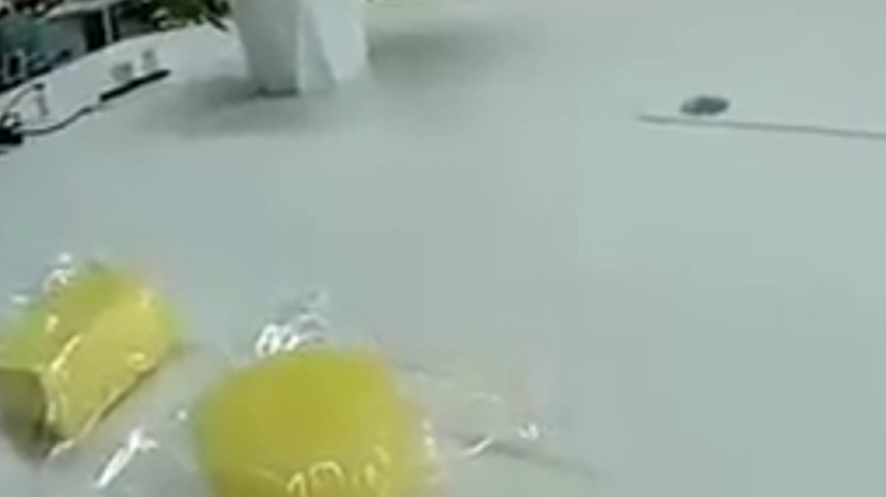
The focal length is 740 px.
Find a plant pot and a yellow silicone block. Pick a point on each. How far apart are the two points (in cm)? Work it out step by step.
Plant pot: pixel (299, 26), depth ≈ 73.6 cm
Yellow silicone block: pixel (313, 442), depth ≈ 22.5 cm
Gap across the image ≈ 32.8 cm
Depth gap = 73.6 - 22.5 = 51.1 cm
Total distance = √(gap across the image² + depth gap²) = √(32.8² + 51.1²) = 60.7 cm
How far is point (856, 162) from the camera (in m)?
0.42
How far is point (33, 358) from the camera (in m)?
0.30
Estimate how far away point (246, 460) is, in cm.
22.7
